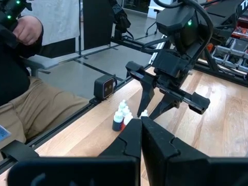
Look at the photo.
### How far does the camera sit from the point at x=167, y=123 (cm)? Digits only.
38.3

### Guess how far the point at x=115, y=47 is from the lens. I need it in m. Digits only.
3.282

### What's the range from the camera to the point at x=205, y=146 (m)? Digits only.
0.338

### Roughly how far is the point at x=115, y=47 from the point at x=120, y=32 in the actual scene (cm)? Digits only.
254.8

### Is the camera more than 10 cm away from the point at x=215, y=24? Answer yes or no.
yes

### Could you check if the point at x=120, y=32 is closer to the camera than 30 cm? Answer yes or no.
no

